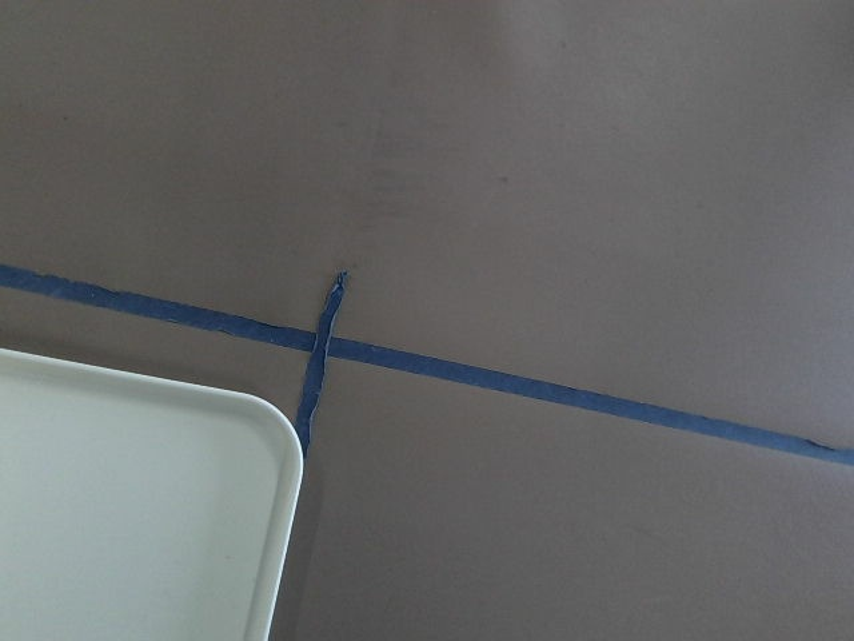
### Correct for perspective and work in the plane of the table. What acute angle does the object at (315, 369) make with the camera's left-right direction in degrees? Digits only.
79

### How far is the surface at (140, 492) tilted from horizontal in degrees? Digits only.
1

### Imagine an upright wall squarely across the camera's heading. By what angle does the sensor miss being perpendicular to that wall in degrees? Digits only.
14

